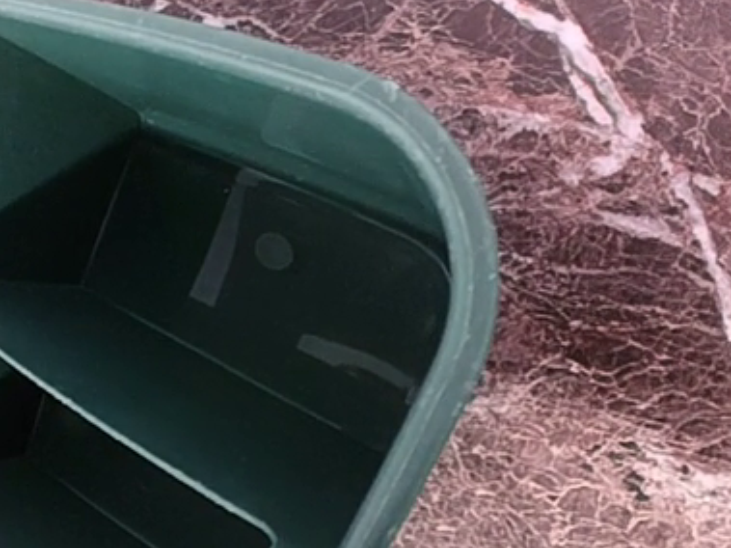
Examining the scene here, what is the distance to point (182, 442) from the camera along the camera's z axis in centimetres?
11.1

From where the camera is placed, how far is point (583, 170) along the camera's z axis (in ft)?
0.498

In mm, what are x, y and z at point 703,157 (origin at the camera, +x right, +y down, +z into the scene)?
(81, -29, 144)

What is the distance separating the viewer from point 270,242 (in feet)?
0.558

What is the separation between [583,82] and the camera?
0.153 m

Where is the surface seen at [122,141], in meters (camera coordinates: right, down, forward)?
(-0.067, -0.038, 0.174)

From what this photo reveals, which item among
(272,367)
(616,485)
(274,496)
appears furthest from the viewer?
(272,367)

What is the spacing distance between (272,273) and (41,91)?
74 millimetres

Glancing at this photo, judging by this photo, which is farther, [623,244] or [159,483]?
[159,483]

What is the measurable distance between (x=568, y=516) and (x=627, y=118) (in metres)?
0.095

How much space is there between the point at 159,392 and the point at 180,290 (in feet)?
0.168

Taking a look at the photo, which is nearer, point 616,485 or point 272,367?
point 616,485

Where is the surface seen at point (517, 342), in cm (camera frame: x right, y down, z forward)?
(3.6, 1.6, 15.3)

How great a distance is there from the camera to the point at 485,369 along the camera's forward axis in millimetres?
155

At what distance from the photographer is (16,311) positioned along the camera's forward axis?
0.135 meters

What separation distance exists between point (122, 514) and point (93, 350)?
64mm

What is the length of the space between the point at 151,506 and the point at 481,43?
0.153m

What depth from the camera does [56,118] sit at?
147 millimetres

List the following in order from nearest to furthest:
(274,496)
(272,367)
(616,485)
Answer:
(274,496)
(616,485)
(272,367)

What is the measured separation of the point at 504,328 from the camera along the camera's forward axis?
0.507 feet

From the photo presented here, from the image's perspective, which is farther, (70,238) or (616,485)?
(70,238)

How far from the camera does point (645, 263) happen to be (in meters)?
0.147

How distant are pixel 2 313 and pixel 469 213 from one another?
10.7 centimetres
